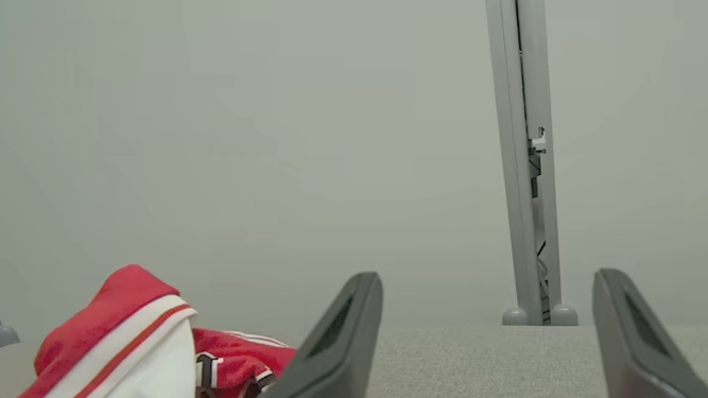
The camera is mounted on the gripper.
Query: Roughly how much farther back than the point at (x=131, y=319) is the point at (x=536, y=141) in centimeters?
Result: Depth difference is 42.4 centimeters.
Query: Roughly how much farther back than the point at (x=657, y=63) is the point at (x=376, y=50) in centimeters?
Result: Depth difference is 12.6 centimeters.
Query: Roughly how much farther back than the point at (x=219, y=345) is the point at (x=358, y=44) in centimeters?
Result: Depth difference is 45.8 centimeters.
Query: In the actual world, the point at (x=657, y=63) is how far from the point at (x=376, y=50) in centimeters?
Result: They're about 35.2 centimeters apart.
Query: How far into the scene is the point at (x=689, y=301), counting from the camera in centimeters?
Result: I'd say 63.1 centimeters.
